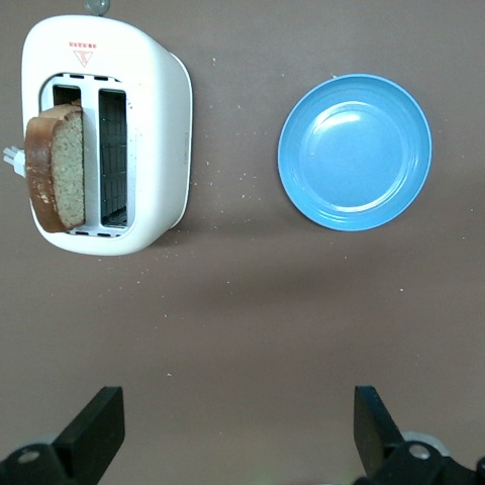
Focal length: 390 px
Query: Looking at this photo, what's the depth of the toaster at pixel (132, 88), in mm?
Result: It's about 353 mm away.
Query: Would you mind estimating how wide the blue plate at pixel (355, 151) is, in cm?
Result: 19.8 cm wide.
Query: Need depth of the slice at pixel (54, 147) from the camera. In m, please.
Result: I'd estimate 0.310 m.
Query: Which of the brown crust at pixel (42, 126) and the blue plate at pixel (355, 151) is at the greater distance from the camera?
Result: The more distant is the blue plate.
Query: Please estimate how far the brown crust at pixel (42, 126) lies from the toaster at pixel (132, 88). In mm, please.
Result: 87 mm or so.
